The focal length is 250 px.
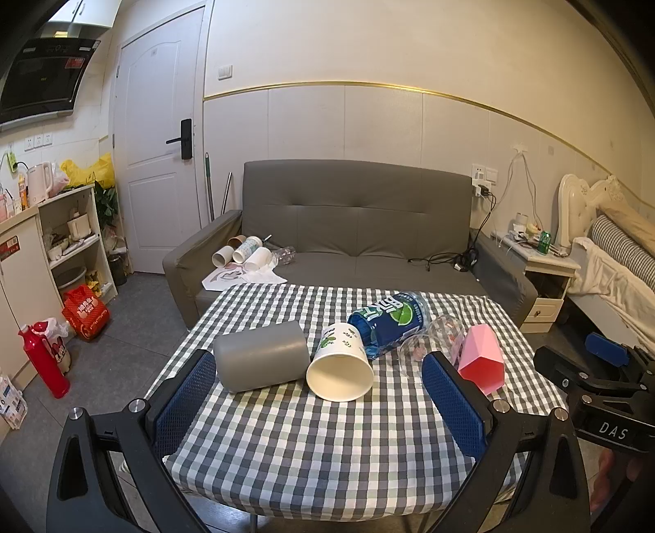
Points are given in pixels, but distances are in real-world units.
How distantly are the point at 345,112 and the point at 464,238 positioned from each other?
2.839ft

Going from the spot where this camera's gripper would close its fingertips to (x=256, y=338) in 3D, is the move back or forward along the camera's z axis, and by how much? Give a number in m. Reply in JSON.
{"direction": "forward", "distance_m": 0.135}

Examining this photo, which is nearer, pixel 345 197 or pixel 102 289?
pixel 345 197

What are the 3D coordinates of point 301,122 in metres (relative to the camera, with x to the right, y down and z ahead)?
(-0.086, -0.799, 1.095)

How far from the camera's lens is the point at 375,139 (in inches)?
42.87

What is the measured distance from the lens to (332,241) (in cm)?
119.7

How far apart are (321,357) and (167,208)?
5.309 feet

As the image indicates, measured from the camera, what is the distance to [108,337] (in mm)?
1007

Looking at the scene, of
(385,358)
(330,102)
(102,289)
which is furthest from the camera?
(102,289)

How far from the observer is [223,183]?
4.233 feet

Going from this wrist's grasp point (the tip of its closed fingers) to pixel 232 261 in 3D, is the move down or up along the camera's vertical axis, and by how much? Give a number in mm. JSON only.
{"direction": "up", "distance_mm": 119}

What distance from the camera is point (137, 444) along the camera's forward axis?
0.045 metres

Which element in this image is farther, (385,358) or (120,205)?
(120,205)

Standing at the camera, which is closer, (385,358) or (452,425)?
(452,425)

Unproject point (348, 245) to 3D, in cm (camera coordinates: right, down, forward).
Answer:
(14.4, -16.5, 119.2)

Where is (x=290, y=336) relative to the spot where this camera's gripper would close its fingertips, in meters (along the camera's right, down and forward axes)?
(-0.031, 0.026, 0.140)

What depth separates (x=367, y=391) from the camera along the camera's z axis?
0.280 meters

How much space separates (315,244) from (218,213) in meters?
0.633

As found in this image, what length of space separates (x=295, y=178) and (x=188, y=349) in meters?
1.012

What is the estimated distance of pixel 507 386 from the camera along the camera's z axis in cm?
25.8

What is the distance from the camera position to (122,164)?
1.277m

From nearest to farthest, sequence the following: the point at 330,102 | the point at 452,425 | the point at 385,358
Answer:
1. the point at 452,425
2. the point at 385,358
3. the point at 330,102

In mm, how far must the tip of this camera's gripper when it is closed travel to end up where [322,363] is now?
144

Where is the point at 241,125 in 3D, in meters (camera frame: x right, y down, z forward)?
(-0.416, -0.835, 1.127)

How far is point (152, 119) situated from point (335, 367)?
1.797m

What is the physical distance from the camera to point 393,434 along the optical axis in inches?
8.81

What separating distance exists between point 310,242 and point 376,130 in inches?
25.94
